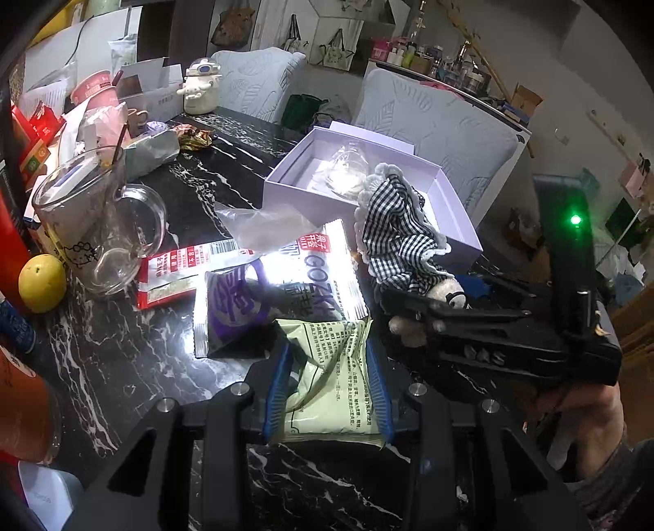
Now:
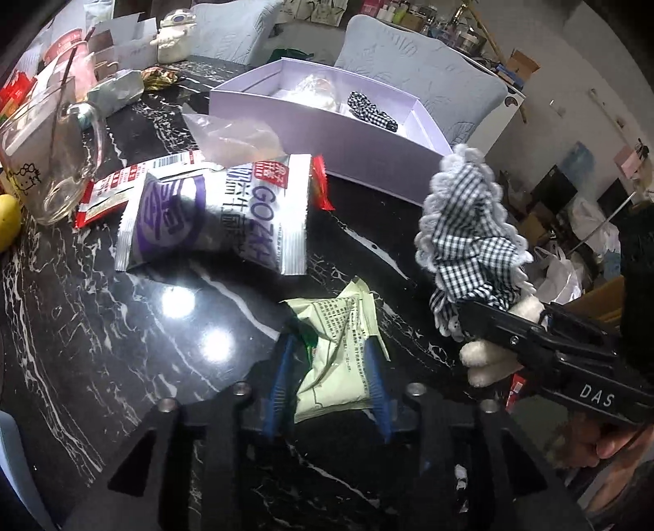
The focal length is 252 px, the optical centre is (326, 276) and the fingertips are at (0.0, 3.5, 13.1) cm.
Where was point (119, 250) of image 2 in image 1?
[197, 339]
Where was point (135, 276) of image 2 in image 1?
[215, 361]
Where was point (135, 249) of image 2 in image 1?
[212, 336]
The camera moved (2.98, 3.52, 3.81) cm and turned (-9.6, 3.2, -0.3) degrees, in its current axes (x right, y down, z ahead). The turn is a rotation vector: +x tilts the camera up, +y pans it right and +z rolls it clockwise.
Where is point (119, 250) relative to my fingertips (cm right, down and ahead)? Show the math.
Match in image 1: (197, 339)
Lens distortion: too large to triangulate
Depth by eye ~ 12.0 cm
Right of the camera ~ -13.2 cm
Down from the camera ~ -1.7 cm
From the fingertips = (right, down, depth) - fingertips = (-13.2, -1.7, 12.0) - (0.0, 3.5, 13.1) = (-13.2, -5.2, -1.1) cm
Between the fingers? no
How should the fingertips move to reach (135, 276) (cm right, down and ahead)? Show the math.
Match in image 1: (215, 361)
Lens distortion: too large to triangulate
Depth by eye ~ 12.2 cm
Right of the camera ~ -11.7 cm
Down from the camera ~ 0.0 cm
From the fingertips = (right, down, depth) - fingertips = (-11.7, 0.0, 12.2) - (0.0, 3.5, 13.1) = (-11.7, -3.5, -0.9) cm
Between the fingers? no
